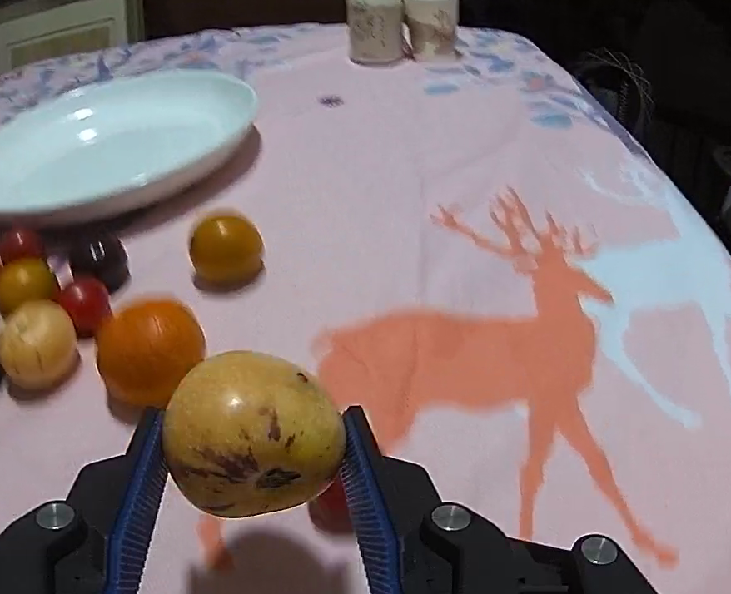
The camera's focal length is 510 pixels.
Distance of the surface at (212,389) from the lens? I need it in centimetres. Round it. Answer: 10 cm.
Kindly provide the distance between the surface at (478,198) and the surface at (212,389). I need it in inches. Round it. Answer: 10 in.
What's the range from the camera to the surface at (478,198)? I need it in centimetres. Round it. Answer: 33 cm.
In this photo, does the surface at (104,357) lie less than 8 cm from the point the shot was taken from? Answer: No.
